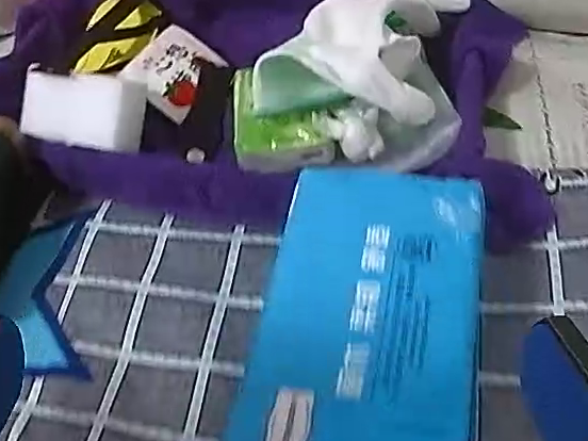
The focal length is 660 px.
(1) width of the white sponge at pixel column 84, row 109?
Solution: 4.3 centimetres
(2) So how far away from us is the purple towel at pixel column 244, row 17 in this picture?
Solution: 51.0 centimetres
(3) How far away does the white sponge at pixel column 84, row 109 sit from the point where this was shot?
Solution: 38.8 centimetres
